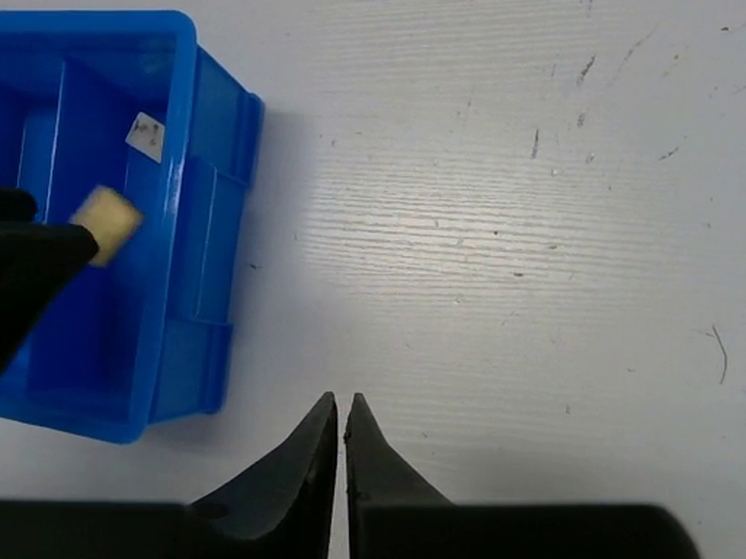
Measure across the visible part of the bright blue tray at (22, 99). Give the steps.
Physical span: about 19.8 cm
Edge pixels: (82, 12), (82, 434)
Span in the image = 434 - 12 = 422 px
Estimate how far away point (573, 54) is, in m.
0.289
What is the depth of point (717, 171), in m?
0.273
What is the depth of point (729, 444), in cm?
27.2
